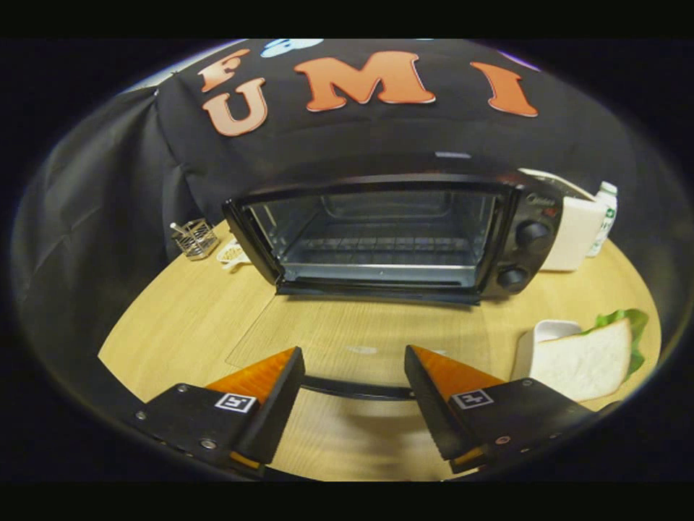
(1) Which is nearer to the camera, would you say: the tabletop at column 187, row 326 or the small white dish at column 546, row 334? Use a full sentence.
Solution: For the tabletop at column 187, row 326 versus the small white dish at column 546, row 334, closer to the camera is the small white dish.
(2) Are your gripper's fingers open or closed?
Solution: Open
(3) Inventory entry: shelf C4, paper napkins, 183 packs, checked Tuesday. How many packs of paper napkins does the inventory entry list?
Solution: The entry lists 183 packs of paper napkins.
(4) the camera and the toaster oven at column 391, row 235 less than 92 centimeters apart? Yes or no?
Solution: yes
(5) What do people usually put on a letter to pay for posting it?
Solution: A postage stamp
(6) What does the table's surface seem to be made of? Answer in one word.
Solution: Wood
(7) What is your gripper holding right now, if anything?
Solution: Nothing
